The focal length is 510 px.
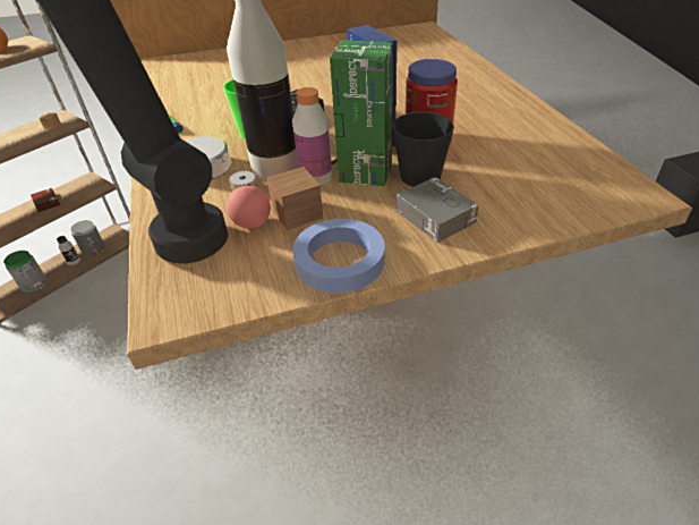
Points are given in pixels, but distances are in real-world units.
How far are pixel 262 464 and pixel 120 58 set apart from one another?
1.072 m

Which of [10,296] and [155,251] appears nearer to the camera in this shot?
[155,251]

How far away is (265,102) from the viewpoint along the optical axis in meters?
0.696

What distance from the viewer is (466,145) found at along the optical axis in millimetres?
834

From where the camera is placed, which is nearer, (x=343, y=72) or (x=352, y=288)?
(x=352, y=288)

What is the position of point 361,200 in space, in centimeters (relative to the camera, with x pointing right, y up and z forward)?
(1.9, 9.0, 73.1)

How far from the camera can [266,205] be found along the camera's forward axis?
2.196ft

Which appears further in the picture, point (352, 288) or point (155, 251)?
point (155, 251)

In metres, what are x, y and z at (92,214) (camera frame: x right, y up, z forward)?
(-1.054, 0.196, 2.144)

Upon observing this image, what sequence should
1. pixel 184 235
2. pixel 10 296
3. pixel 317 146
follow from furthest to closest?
pixel 10 296, pixel 317 146, pixel 184 235

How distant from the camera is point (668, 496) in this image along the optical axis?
1.170 m

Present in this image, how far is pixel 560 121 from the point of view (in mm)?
883

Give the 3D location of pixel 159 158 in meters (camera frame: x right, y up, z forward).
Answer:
(-0.203, 0.112, 0.554)

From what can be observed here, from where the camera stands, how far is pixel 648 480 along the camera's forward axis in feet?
3.938

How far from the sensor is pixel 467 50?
3.795 ft

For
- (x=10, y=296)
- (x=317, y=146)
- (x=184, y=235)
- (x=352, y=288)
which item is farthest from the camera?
(x=10, y=296)

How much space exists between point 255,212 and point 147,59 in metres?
0.738

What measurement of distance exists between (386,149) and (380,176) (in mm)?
40

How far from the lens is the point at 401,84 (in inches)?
40.46

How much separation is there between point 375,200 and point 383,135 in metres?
0.092

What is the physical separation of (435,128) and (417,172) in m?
0.080

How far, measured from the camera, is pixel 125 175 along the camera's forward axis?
2.366m

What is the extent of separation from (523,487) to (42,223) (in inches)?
64.31
